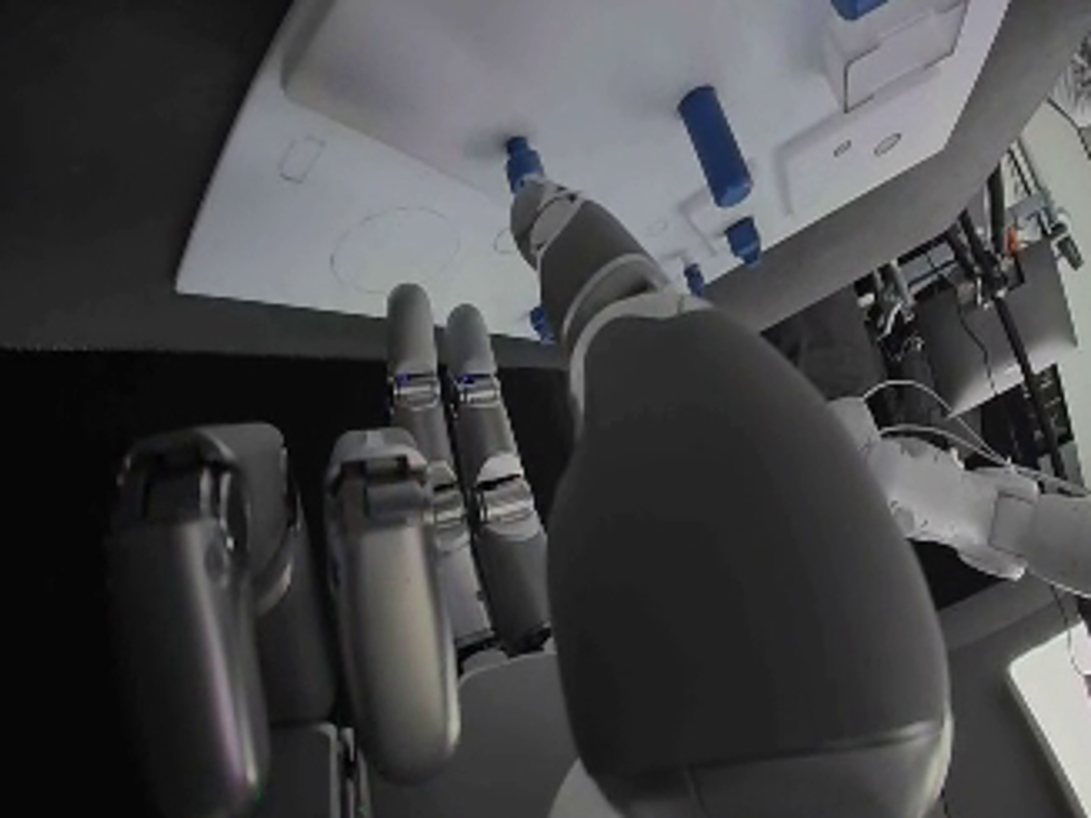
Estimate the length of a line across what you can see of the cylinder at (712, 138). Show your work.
Physical size ≈ 3.9 cm
Opposite edges: (693, 90), (738, 202)
Size in the image = sqrt((738 - 693)^2 + (202 - 90)^2) = 121 px
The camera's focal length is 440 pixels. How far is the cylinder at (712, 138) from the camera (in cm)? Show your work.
Distance = focal length * physical size / size in the image = 440 * 3.9 / 121 = 14.2 cm
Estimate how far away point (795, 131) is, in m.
0.22
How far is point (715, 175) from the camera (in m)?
0.15
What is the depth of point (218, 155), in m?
0.11
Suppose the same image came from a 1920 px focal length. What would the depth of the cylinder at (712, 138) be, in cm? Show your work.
Distance = focal length * physical size / size in the image = 1920 * 3.9 / 121 = 61.9 cm
